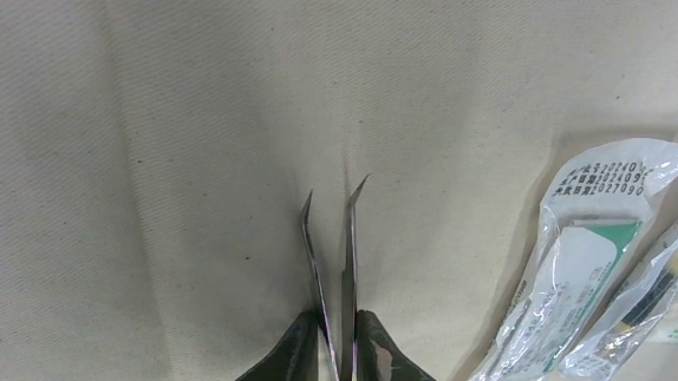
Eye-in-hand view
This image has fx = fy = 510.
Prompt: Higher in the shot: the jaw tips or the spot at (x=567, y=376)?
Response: The jaw tips.

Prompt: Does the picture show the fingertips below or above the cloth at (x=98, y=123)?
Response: Below.

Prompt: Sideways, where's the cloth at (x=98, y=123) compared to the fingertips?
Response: Left by 4.1 cm.

